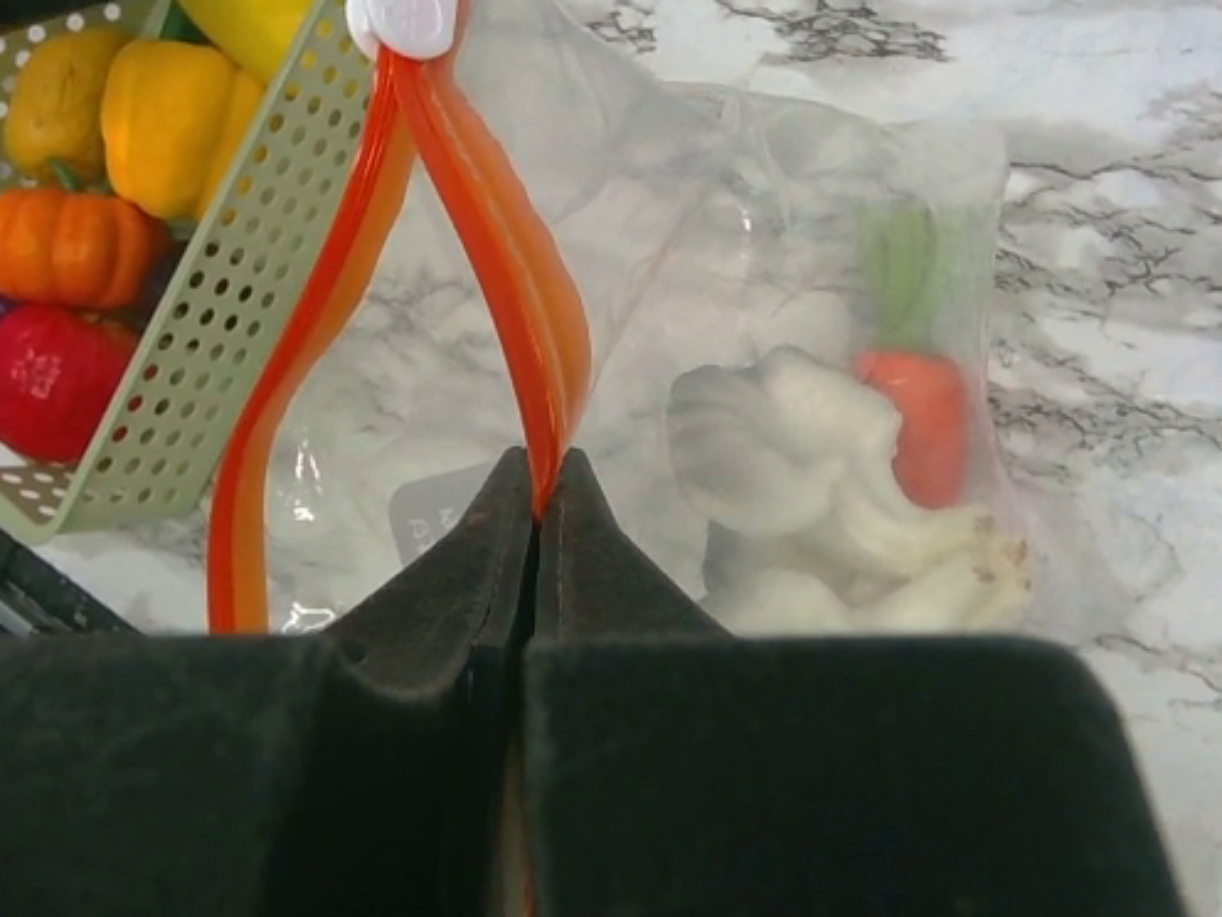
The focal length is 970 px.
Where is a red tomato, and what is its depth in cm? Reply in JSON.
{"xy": [52, 375], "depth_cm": 44.1}
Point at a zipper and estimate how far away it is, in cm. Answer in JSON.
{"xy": [521, 264], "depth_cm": 13.5}
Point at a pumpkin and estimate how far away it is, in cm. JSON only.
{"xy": [67, 240], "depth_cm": 44.2}
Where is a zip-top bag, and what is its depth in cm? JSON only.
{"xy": [779, 218], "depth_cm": 38.0}
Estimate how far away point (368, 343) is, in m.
0.454
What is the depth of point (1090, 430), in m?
0.333
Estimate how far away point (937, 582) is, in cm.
28.9
